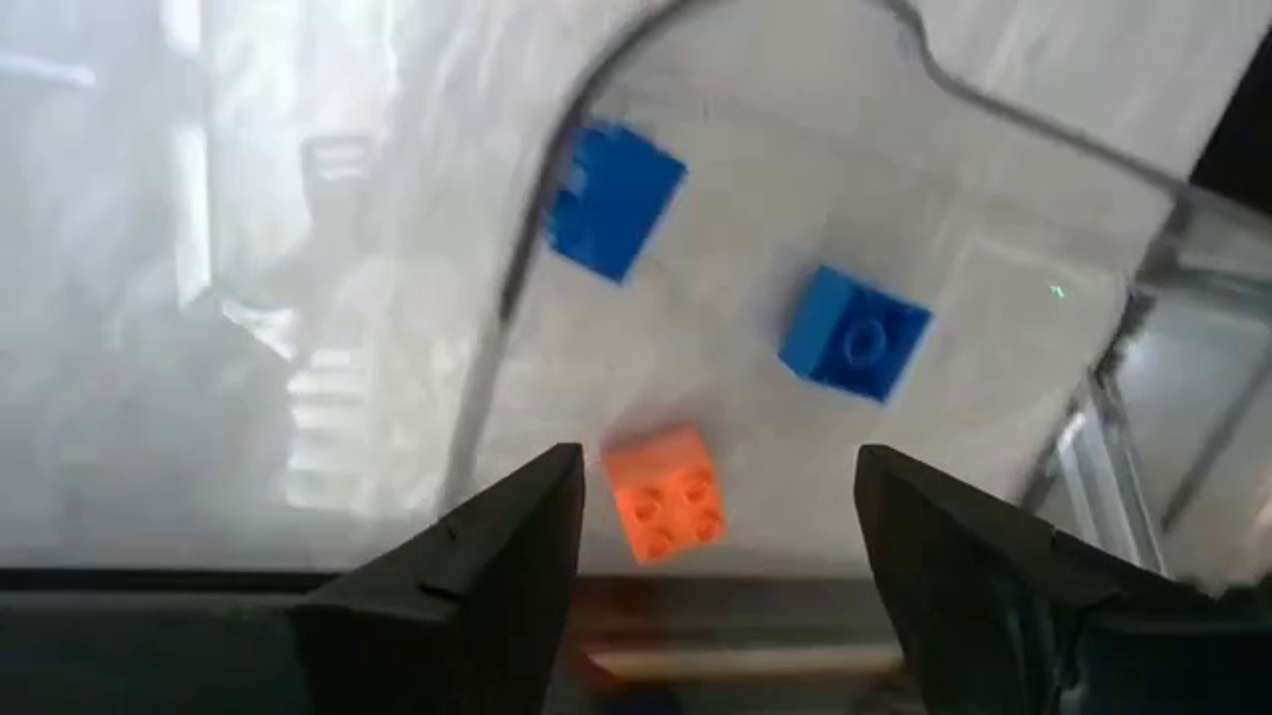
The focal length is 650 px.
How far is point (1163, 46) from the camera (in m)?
0.21
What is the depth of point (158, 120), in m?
0.15
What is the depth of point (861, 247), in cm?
21.5
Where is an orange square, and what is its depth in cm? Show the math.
Pixel: (662, 497)
Edge pixels: (647, 434), (685, 549)
Apparent size = sqrt((685 - 647)^2 + (549 - 434)^2) = 121 px
Real size: about 4.2 cm
Distance = focal length * real size / apparent size = 650 * 4.2 / 121 = 22.6 cm
